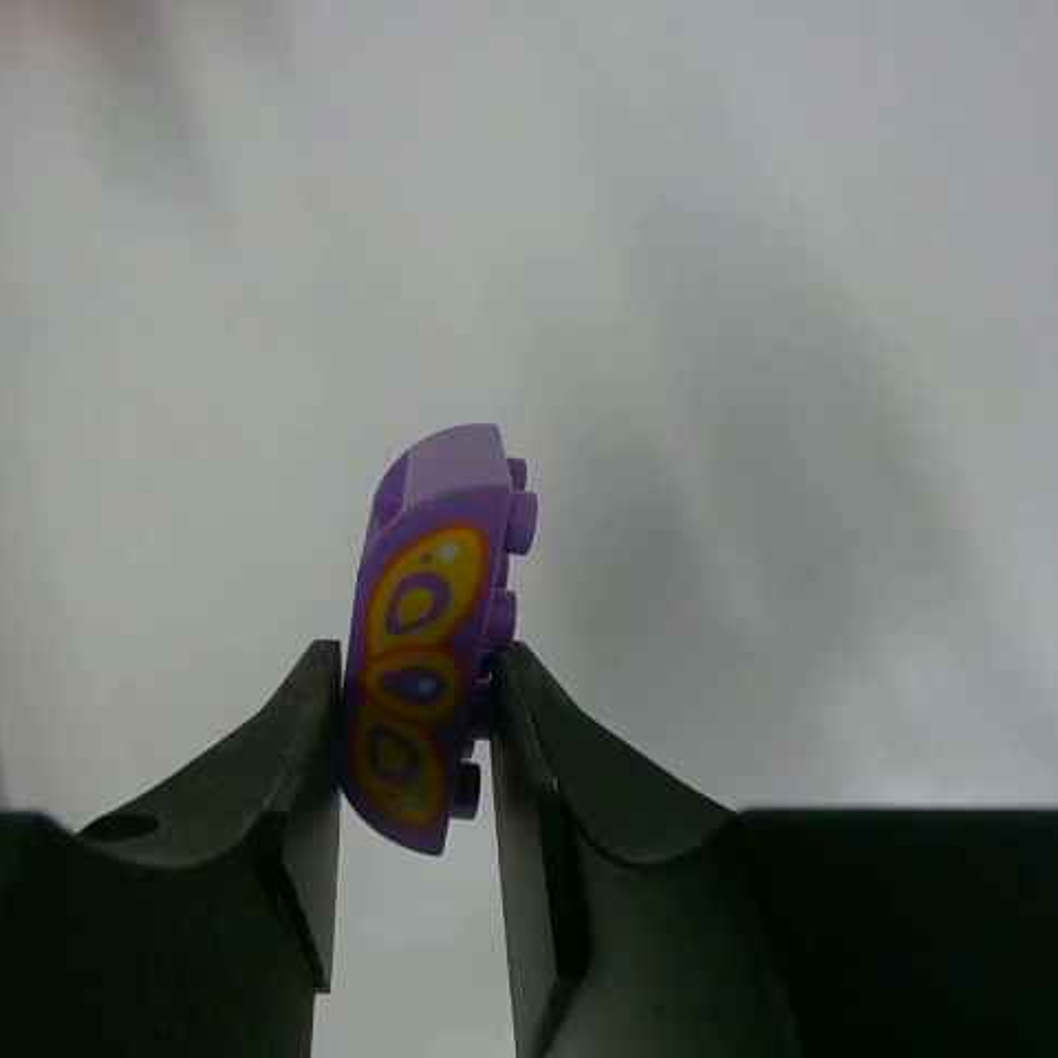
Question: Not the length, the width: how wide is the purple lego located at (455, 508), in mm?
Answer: 23 mm

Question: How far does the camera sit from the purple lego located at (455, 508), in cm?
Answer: 12.0 cm

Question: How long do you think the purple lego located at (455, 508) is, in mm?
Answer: 65 mm

